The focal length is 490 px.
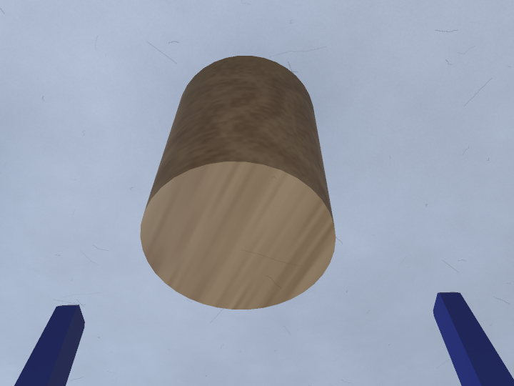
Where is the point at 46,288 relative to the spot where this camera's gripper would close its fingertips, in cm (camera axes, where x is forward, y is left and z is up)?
(15.7, 12.6, -2.5)

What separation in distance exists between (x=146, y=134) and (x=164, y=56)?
0.040 meters

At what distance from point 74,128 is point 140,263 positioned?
8.8 centimetres

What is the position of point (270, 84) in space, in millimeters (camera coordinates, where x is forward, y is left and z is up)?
(190, -5, 41)

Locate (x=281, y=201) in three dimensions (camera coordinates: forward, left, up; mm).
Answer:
(149, -7, -3)

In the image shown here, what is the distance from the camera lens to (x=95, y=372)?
34.3 centimetres

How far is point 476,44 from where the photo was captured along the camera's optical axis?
0.675 ft

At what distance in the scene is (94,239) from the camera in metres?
0.271

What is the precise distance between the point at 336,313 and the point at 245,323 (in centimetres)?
5.7

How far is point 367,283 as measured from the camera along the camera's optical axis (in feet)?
0.947

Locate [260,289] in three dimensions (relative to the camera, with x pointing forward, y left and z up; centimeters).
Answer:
(17.1, -0.1, -3.3)

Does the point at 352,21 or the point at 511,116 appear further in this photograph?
the point at 511,116

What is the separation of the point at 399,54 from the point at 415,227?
0.097 metres

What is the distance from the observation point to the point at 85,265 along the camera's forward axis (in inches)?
11.15

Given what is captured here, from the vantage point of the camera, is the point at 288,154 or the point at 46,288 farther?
the point at 46,288

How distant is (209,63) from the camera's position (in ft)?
0.697

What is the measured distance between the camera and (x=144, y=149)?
0.238 meters

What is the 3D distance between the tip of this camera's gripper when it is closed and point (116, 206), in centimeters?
14.3

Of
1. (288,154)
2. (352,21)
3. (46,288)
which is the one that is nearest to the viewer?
(288,154)

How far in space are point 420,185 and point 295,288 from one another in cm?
10.9

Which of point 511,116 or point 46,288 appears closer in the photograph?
point 511,116

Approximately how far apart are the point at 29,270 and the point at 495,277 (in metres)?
0.268

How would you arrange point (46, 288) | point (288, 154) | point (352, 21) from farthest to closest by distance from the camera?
point (46, 288), point (352, 21), point (288, 154)

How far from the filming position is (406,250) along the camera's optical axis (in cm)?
27.3

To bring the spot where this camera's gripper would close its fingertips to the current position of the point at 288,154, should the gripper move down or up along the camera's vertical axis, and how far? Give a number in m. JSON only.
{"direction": "up", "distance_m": 0.044}

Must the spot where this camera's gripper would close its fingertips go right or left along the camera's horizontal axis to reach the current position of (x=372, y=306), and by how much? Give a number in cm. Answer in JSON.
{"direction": "right", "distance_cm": 7.0}

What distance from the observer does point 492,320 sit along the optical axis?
0.306 metres
